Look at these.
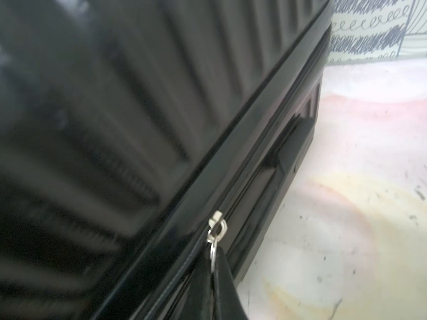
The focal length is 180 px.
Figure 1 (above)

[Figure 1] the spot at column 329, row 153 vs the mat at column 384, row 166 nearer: the mat at column 384, row 166
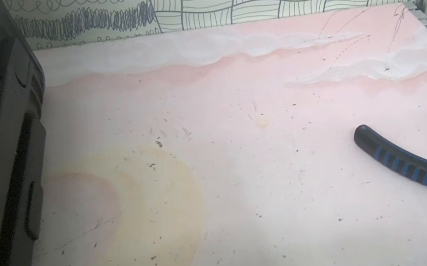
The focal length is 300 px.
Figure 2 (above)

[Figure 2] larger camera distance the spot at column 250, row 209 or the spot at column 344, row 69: the spot at column 344, row 69
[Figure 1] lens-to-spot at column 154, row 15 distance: 0.053m
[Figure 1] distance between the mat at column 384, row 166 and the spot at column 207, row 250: 0.202m
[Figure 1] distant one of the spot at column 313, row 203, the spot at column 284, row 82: the spot at column 313, row 203
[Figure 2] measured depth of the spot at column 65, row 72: 0.388m
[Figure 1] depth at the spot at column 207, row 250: 0.089m
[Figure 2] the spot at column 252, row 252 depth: 0.189m
